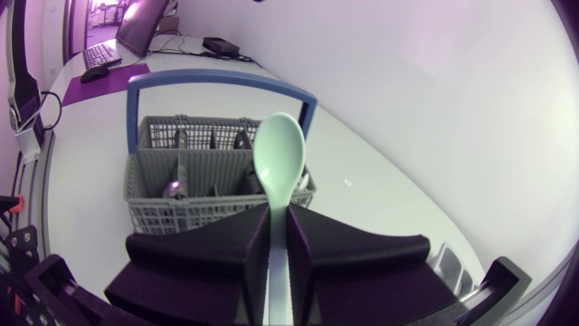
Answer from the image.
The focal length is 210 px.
Operator: quick q: the pale green spoon @ (279,154) under 4 cm from the cam?
a. Yes b. No
Robot: b. No
Operator: Measure how far the pale green spoon @ (279,154) and pixel (254,192) are from each other.
a. 12 cm b. 6 cm c. 17 cm d. 8 cm
Robot: c. 17 cm
Operator: Relative to the camera, is pixel (354,126) nearer than pixel (268,88)?
a. No b. Yes
Robot: a. No
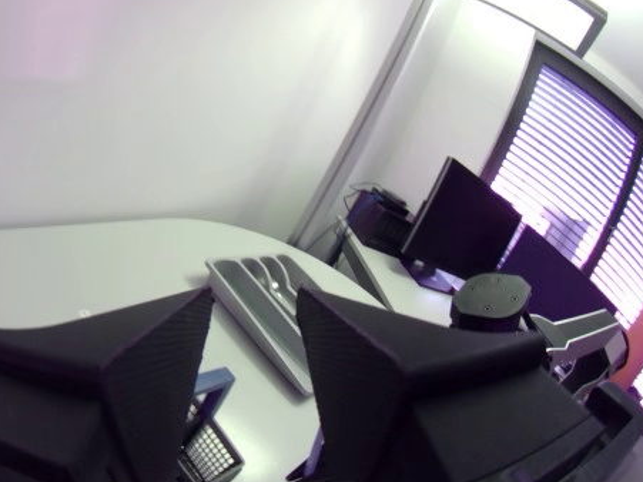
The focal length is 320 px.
Operator: quick q: the organizer @ (267,300) under 34 cm from the cam?
a. No b. Yes
Robot: a. No
Operator: Measure how far pixel (174,187) and the organizer @ (267,300) are from each other.
a. 41 cm b. 13 cm c. 23 cm
Robot: a. 41 cm
Operator: Relative to the camera, is pixel (167,23) nearer than pixel (174,187)?
a. No b. Yes
Robot: b. Yes
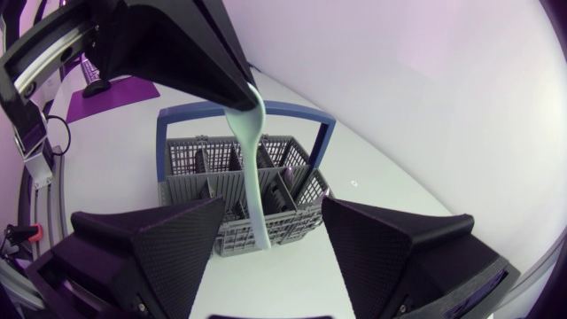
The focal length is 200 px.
Operator: quick q: pixel (264,210) under 60 cm from the cam?
a. Yes b. No
Robot: a. Yes
Operator: Measure how far pixel (264,210) and pixel (379,73) are from each other.
a. 279 cm b. 59 cm c. 129 cm
Robot: b. 59 cm
Operator: Relative to the camera, is pixel (391,53) nearer than pixel (278,35)?
a. No b. Yes
Robot: b. Yes
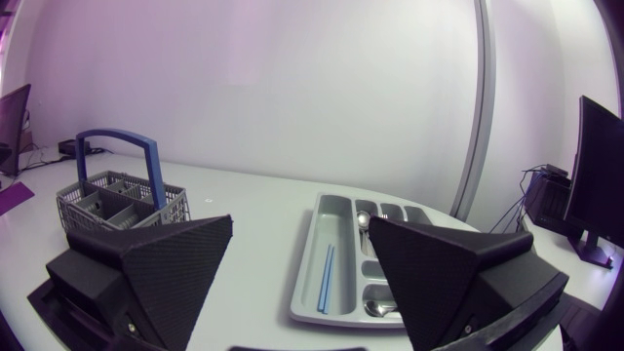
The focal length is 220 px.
Operator: quick q: the organizer @ (328,210) under 30 cm from the cam?
a. Yes b. No
Robot: b. No
Operator: Measure how far the basket @ (122,200) and the organizer @ (328,210) are from each other.
a. 45 cm b. 32 cm
Robot: a. 45 cm
Operator: Relative to the camera, is the basket @ (122,200) nearer than pixel (411,186)?
a. No b. Yes
Robot: b. Yes
